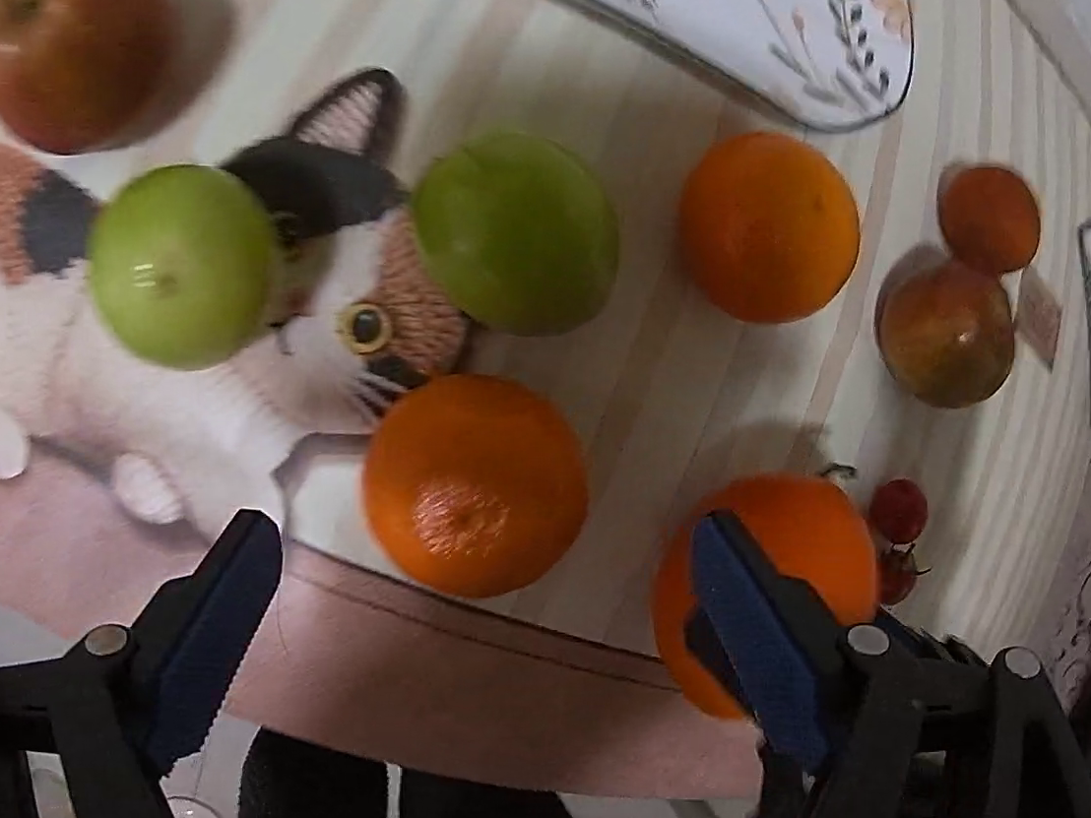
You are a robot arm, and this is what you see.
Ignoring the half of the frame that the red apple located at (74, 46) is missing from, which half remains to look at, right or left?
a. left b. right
a. left
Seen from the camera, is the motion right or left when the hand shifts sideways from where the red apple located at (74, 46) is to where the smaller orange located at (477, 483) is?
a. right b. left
a. right
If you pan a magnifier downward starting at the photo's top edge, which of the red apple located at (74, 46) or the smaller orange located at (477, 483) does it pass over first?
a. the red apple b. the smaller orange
a. the red apple
